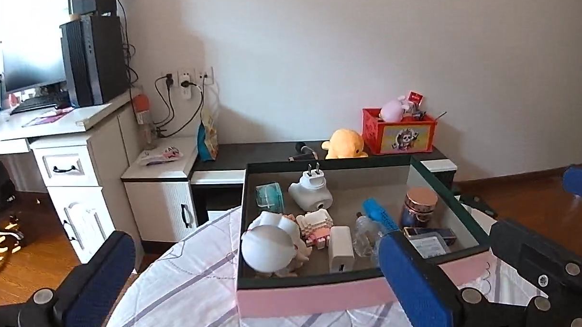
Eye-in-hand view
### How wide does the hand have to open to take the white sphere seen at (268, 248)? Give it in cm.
About 4.7 centimeters

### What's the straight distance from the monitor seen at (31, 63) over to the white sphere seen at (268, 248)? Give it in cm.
About 160.0 centimeters

